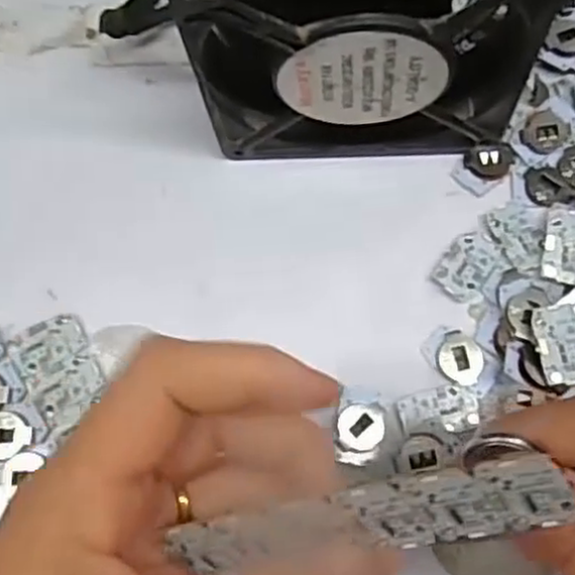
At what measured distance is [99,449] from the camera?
17.0 centimetres

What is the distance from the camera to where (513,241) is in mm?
303

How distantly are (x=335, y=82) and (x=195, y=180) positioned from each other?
85mm

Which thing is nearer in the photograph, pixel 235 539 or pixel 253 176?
pixel 235 539

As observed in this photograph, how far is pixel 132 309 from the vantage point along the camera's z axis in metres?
0.306

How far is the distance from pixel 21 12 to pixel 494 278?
253 mm

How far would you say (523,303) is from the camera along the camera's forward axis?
28.9cm

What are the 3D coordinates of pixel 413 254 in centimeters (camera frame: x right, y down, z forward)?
(5.3, -1.4, 30.8)

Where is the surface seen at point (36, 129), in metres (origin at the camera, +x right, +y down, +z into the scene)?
(-0.112, -0.071, 0.328)

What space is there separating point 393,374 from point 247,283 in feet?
0.232

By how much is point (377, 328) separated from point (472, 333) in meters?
0.038

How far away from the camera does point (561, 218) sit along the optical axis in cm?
29.6

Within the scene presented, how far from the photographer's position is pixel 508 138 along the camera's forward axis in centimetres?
31.1

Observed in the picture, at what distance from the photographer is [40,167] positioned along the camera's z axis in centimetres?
32.3

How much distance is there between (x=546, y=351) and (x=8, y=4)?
0.950 feet

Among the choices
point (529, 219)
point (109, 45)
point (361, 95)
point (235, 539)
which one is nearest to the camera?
point (235, 539)

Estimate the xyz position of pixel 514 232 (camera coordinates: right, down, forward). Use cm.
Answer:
(9.5, -2.3, 30.4)

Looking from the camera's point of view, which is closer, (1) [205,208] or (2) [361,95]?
(2) [361,95]

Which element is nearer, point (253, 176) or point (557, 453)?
point (557, 453)

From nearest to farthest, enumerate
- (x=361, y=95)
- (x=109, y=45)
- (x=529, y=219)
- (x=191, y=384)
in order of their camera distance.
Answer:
1. (x=191, y=384)
2. (x=361, y=95)
3. (x=529, y=219)
4. (x=109, y=45)

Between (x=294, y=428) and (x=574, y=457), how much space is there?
7.2 cm

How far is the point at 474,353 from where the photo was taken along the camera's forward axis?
0.289m

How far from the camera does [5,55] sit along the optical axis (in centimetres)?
34.0
